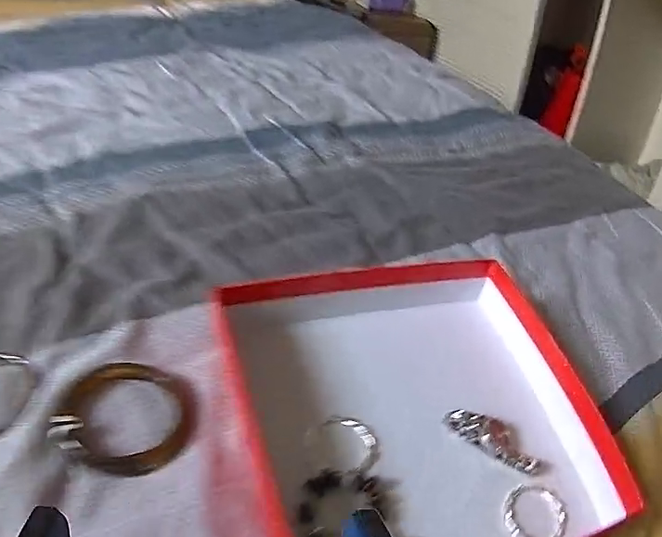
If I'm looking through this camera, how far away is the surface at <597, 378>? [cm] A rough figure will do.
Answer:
39 cm.
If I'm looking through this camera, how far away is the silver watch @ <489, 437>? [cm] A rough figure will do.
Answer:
33 cm.
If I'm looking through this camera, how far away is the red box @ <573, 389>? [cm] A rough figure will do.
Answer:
33 cm.
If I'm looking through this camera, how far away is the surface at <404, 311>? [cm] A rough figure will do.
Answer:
40 cm.
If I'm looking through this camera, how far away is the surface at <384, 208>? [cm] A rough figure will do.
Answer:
52 cm.
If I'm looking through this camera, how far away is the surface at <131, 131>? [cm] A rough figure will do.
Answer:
59 cm.
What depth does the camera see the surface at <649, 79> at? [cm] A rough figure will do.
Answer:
That's 157 cm.
